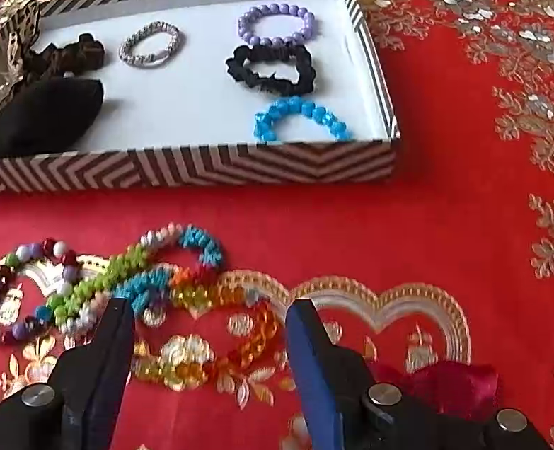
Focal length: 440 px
Who's closer to the camera, point (525, 233) or point (186, 428)?
point (186, 428)
For this image, determine the depth of point (540, 202). Give it in centimeters.
24.3
Report the depth value at point (315, 368). Give it in centimeters.
9.4
Looking at this photo, would you say point (42, 325) is nearer to the camera than point (159, 95)?
Yes.
Say the depth of point (134, 81). Give it in centimeters.
31.8
